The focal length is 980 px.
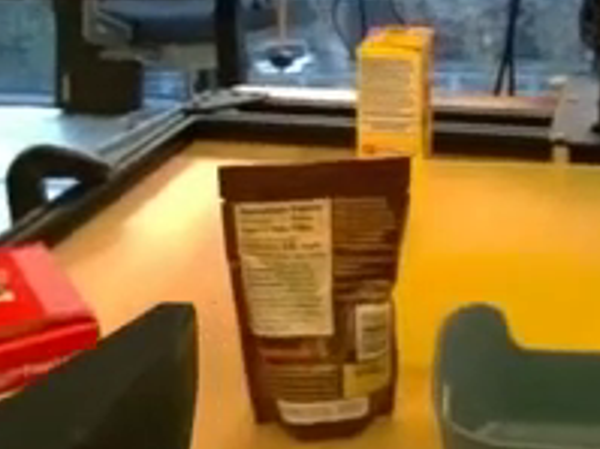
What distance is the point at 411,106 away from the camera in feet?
1.958

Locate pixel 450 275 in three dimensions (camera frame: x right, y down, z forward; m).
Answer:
(0.071, 0.024, 0.458)

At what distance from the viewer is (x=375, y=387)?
1.425 ft

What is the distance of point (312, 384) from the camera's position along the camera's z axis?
0.428 m

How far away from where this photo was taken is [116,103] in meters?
3.537

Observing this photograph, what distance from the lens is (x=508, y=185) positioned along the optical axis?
0.554m

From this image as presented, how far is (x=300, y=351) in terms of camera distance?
42.4cm

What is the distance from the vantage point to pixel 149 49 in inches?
109.56

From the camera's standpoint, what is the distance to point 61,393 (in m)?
0.082

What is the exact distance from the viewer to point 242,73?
7.822 ft

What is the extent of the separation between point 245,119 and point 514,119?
0.756 ft

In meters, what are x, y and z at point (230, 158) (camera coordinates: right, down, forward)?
(-0.056, -0.054, 0.791)

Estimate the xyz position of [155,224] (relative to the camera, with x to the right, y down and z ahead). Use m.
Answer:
(-0.099, -0.001, 0.675)
